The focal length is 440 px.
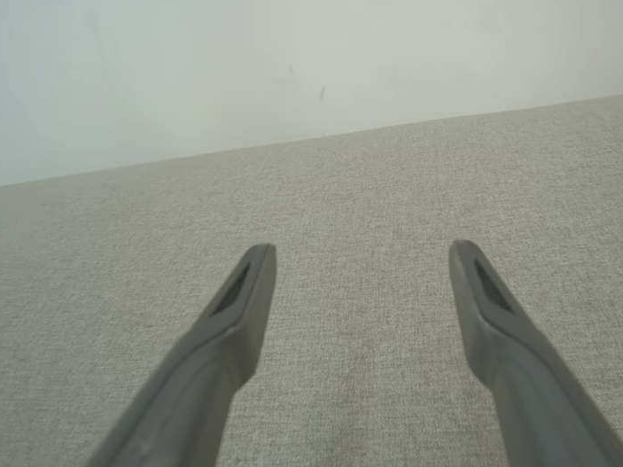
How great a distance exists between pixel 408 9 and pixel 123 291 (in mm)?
448

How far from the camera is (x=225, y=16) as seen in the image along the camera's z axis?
1.849 feet

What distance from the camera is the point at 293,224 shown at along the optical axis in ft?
0.96

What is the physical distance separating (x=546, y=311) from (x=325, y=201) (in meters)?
0.17

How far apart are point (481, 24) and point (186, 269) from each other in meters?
0.45

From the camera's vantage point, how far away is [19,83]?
26.03 inches

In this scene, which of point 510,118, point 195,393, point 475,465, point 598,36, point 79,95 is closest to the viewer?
point 195,393

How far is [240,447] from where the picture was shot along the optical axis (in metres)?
0.18

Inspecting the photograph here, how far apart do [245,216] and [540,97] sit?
0.44m

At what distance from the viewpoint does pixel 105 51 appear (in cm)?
61.7

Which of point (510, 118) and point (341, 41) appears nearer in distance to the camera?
point (510, 118)

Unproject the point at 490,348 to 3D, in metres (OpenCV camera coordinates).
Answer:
(0.034, 0.022, 0.078)

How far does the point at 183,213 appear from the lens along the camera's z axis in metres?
0.34

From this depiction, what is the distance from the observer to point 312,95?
593 mm

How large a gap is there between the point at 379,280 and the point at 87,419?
5.89 inches

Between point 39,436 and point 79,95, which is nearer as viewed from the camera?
point 39,436

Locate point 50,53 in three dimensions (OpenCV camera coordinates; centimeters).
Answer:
(-34.3, -23.9, 63.2)

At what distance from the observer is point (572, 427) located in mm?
58

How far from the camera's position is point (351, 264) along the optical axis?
24.4cm

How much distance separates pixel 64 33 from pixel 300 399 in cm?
62.5

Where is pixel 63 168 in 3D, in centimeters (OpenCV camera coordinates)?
(-37.2, -9.8, 72.1)

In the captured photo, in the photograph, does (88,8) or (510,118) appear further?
(88,8)

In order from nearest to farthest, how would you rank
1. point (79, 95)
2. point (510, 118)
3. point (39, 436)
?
point (39, 436) → point (510, 118) → point (79, 95)
